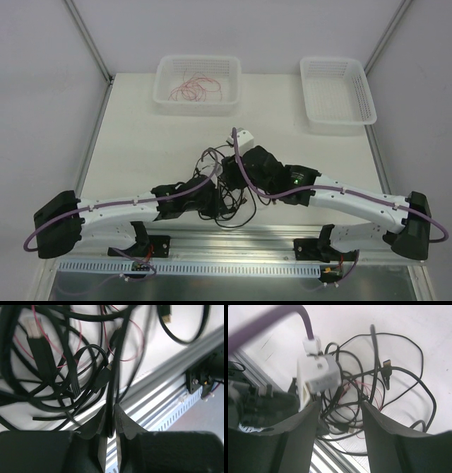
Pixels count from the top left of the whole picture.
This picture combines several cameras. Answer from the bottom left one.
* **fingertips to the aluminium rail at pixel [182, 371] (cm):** 23.7
